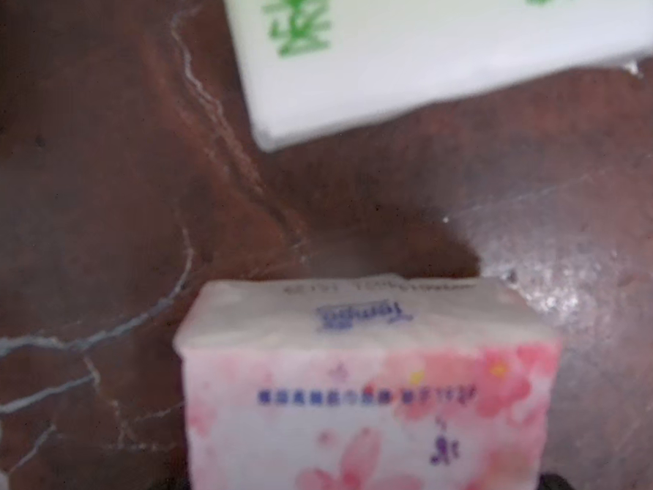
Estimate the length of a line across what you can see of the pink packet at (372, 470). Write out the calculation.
Physical size ~ 4.9 cm
Endpoints: (189, 470), (539, 470)
Size in the image = 539 - 189 = 350 px
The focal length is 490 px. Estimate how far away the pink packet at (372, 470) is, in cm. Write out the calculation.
Depth = focal length * physical size / size in the image = 490 * 4.9 / 350 = 6.9 cm
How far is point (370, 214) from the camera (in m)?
0.089
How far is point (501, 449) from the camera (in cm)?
6.9
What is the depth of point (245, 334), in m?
0.065
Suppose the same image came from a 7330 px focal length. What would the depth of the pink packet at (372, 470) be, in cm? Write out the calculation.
Depth = focal length * physical size / size in the image = 7330 * 4.9 / 350 = 102.6 cm
